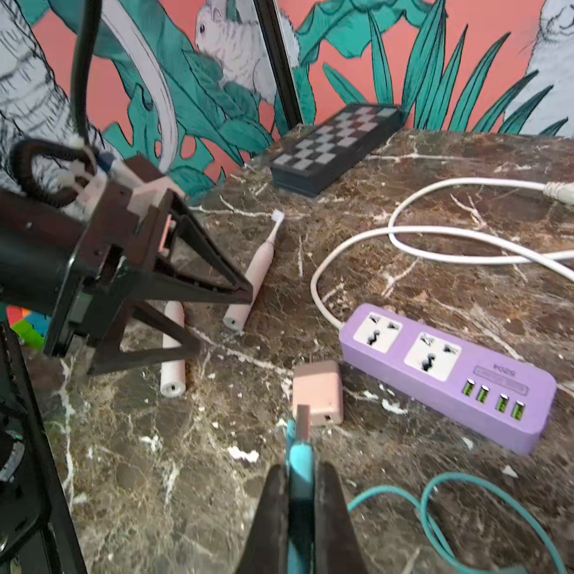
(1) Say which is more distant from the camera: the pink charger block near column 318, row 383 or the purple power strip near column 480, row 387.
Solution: pink charger block
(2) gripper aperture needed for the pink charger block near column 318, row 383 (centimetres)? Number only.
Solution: 4.2
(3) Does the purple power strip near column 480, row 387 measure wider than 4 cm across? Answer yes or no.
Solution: Yes.
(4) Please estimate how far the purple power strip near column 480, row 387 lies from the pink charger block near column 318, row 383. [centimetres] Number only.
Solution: 12.2
